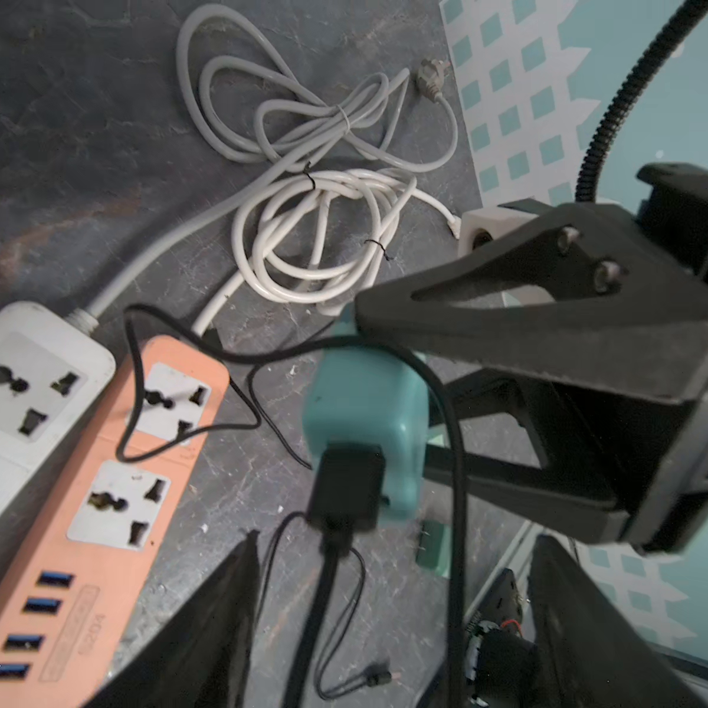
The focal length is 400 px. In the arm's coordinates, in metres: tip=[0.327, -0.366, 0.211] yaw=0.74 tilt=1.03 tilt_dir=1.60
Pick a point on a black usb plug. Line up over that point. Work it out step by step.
Black usb plug: pixel (344, 491)
Where the gripper would land: (159, 505)
Offset right in the image ≈ -0.023 m, ignoring height (the point only appears right of the landing spot because of the viewpoint)
Offset up in the image ≈ 0.018 m
Image right, in the arm's axes = (cos(yaw), sin(yaw)) = (cos(0.74), sin(0.74)) = (0.738, 0.674)
Image up, in the arm's axes = (-sin(yaw), cos(yaw)) = (-0.674, 0.738)
Move = offset right * image right + offset up * image up = -0.023 * (0.738, 0.674) + 0.018 * (-0.674, 0.738) = (-0.029, -0.002) m
Target = tip + move = (0.327, -0.366) + (-0.029, -0.002) = (0.298, -0.368) m
Distance to move = sqrt((-0.029)^2 + (-0.002)^2) = 0.029 m
Lined up to begin with (within 0.02 m)? 0.029 >= 0.02, so no
